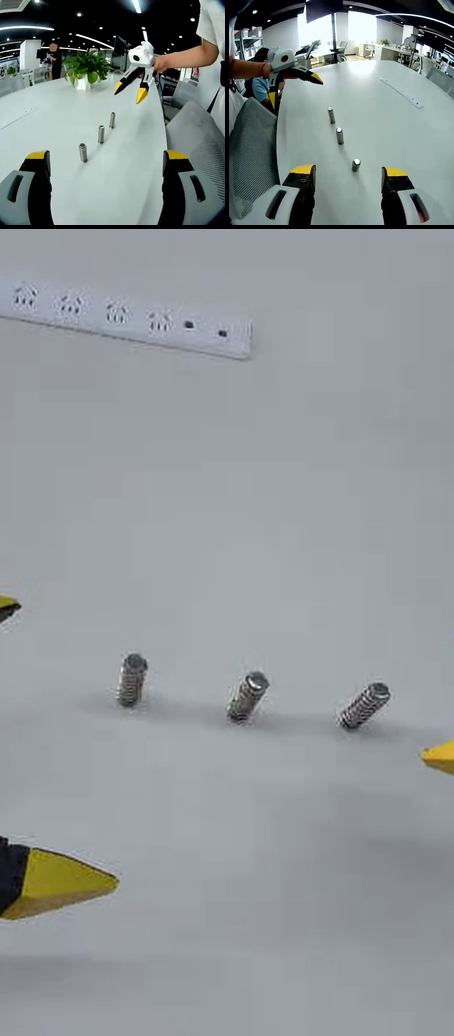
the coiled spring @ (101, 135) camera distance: 260mm
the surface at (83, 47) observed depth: 5100mm
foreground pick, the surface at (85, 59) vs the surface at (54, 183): the surface at (54, 183)
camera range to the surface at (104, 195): 144mm
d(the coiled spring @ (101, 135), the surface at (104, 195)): 155mm
